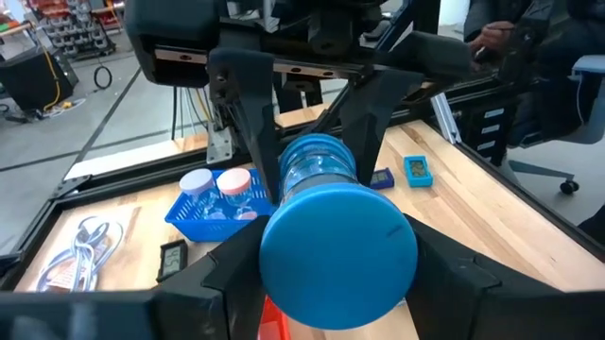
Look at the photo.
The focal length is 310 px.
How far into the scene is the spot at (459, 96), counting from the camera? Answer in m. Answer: 0.656
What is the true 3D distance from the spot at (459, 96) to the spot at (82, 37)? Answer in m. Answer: 5.830
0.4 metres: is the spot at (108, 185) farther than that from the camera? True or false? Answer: true
